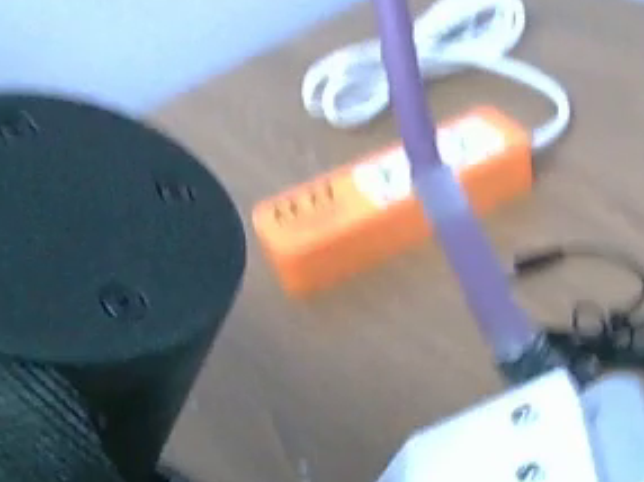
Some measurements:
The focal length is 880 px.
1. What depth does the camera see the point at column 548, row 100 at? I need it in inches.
The depth is 22.4 in.
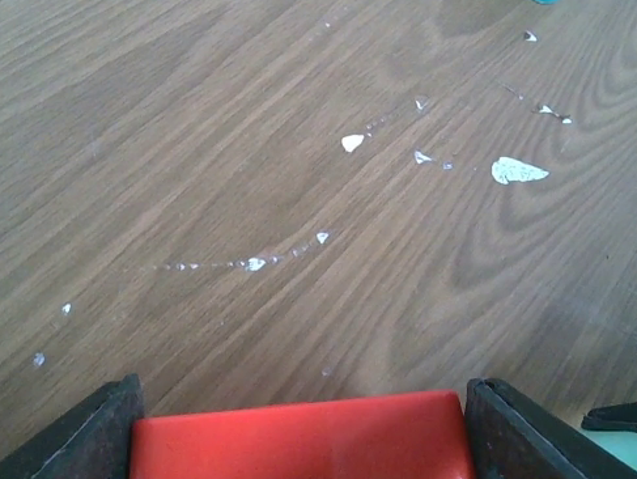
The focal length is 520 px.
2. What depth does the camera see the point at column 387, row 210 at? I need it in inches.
The depth is 6.9 in.
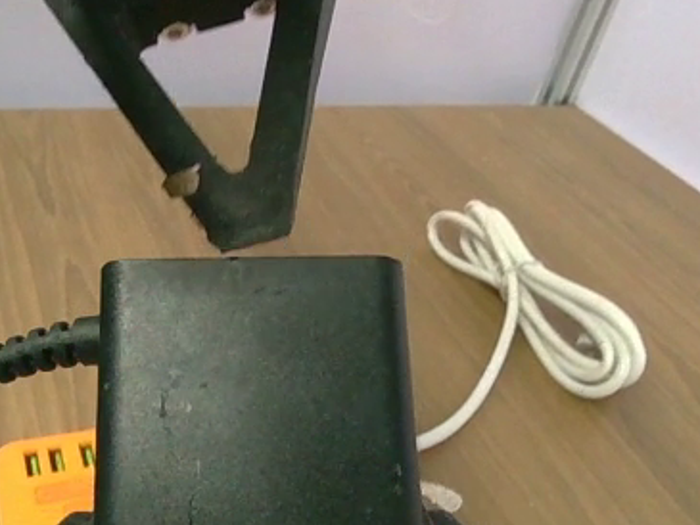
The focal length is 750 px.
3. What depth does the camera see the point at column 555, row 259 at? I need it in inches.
The depth is 22.3 in.
